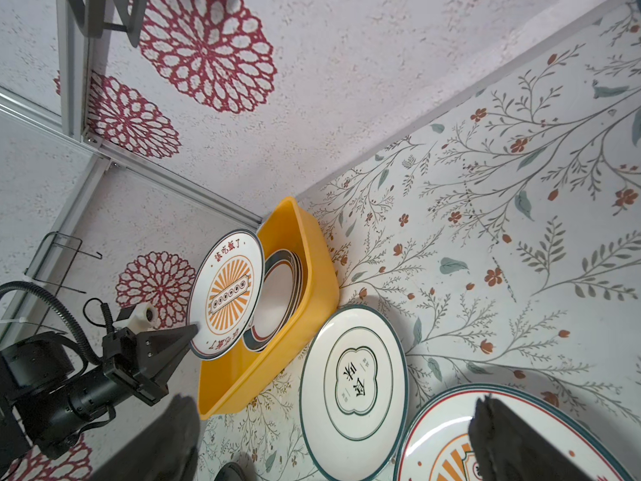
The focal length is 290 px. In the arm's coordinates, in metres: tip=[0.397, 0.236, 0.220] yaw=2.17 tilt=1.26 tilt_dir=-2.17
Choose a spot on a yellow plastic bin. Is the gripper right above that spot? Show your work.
Yellow plastic bin: at (242, 385)
Where the gripper would land: (554, 443)
Offset right in the picture ≈ -0.372 m
Offset up in the picture ≈ 0.090 m
Picture right, in the arm's axes = (cos(yaw), sin(yaw)) = (cos(2.17), sin(2.17)) = (-0.564, 0.826)
Picture up, in the arm's axes = (-sin(yaw), cos(yaw)) = (-0.826, -0.564)
Move = offset right · picture right + offset up · picture up = -0.372 · (-0.564, 0.826) + 0.090 · (-0.826, -0.564) = (0.135, -0.358) m
New position = tip + move = (0.397, 0.236) + (0.135, -0.358) = (0.532, -0.122) m
Distance to move = √(0.135² + (-0.358)²) = 0.383 m
Lined up (within 0.02 m)? 0.383 ≥ 0.02, so no
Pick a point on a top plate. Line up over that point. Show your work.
Top plate: at (230, 273)
Where the gripper would land: (554, 443)
Offset right in the picture ≈ -0.308 m
Offset up in the picture ≈ 0.219 m
Picture right, in the arm's axes = (cos(yaw), sin(yaw)) = (cos(2.17), sin(2.17)) = (-0.564, 0.826)
Picture up, in the arm's axes = (-sin(yaw), cos(yaw)) = (-0.826, -0.564)
Move = offset right · picture right + offset up · picture up = -0.308 · (-0.564, 0.826) + 0.219 · (-0.826, -0.564) = (-0.007, -0.378) m
New position = tip + move = (0.397, 0.236) + (-0.007, -0.378) = (0.390, -0.142) m
Distance to move = √((-0.007)² + (-0.378)²) = 0.378 m
Lined up already (within 0.02 m)? 0.378 ≥ 0.02, so no
